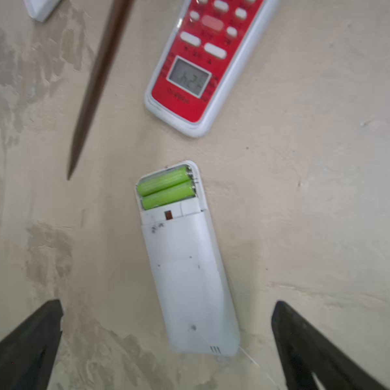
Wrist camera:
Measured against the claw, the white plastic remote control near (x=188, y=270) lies right.
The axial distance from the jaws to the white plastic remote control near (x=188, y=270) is 53 mm.
